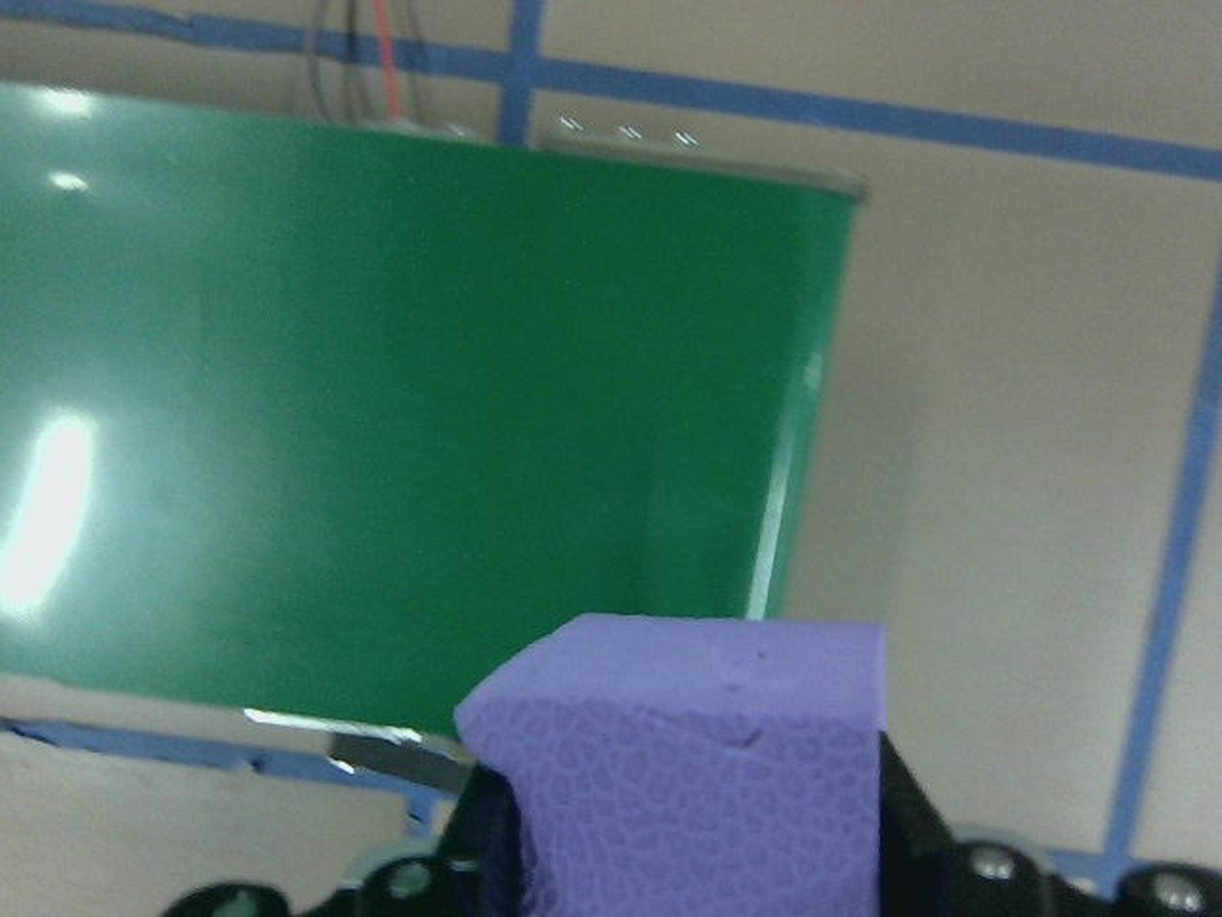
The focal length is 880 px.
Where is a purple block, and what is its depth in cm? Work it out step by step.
Position in the image: (688, 763)
Edges: (485, 766), (894, 766)
Size in pixels = 894 - 485 = 409 px
Physical size ≈ 6.4 cm
Depth = focal length * physical size / size in pixels = 880 * 6.4 / 409 = 13.8 cm
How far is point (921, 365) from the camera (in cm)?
28.5
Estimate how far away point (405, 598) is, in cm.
22.1
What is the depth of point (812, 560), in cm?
29.2
